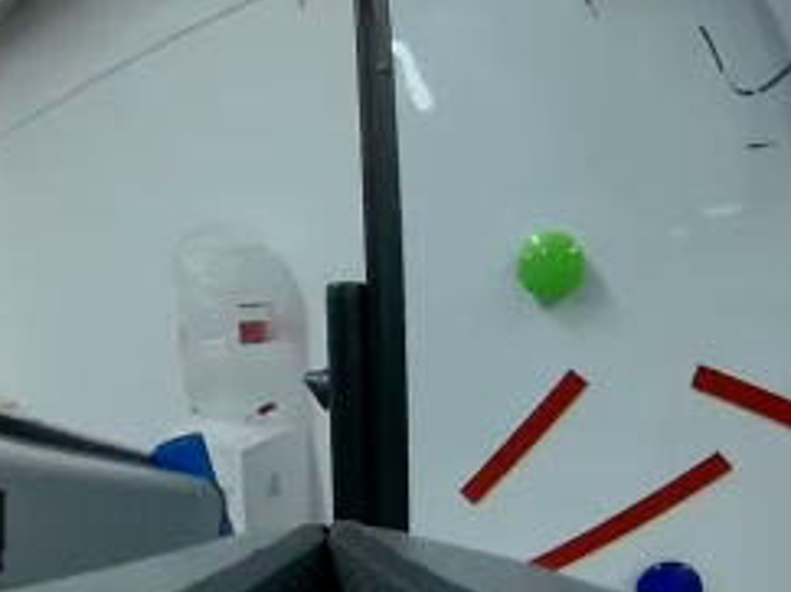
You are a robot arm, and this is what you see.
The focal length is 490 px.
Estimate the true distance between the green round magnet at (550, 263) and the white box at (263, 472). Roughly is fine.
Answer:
109 cm.
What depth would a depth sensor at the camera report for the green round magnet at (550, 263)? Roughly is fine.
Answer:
20 cm.
